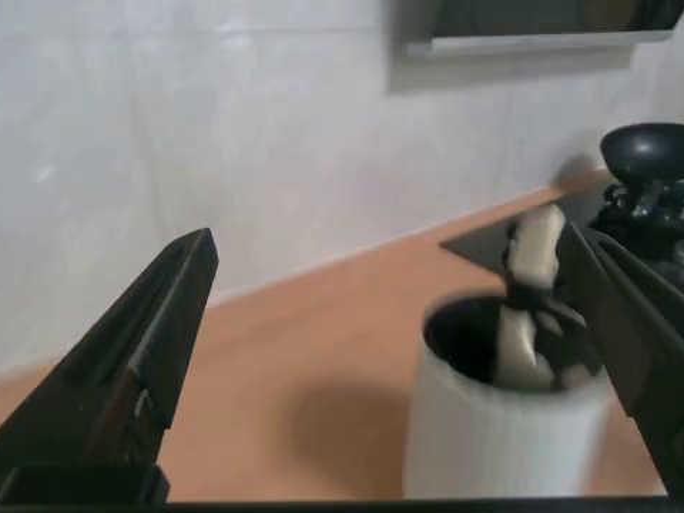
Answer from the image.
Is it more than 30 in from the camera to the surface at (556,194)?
yes
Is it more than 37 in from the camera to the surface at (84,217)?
no
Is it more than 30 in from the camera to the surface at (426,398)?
no
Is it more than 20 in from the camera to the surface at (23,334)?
yes
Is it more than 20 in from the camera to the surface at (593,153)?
yes
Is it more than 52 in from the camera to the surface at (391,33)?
no
